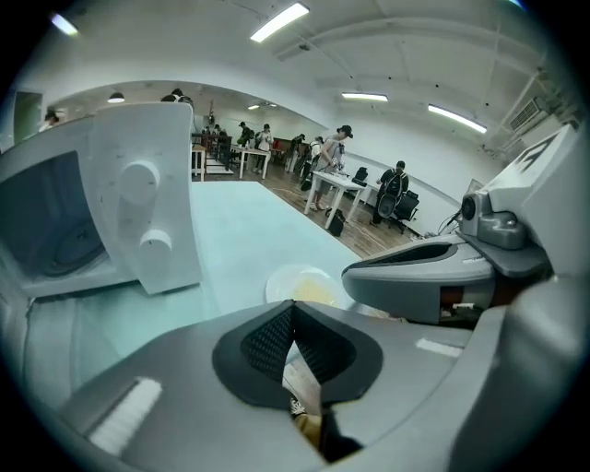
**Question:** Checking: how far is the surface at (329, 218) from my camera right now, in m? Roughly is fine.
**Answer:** I'd estimate 2.15 metres.

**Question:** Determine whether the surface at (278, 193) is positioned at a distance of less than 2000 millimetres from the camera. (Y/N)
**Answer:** N

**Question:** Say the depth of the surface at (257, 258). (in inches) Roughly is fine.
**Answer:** Maybe 12 inches.

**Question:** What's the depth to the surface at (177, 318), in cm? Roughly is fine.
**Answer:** Estimated at 15 centimetres.

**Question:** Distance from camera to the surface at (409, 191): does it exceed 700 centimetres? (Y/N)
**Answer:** N

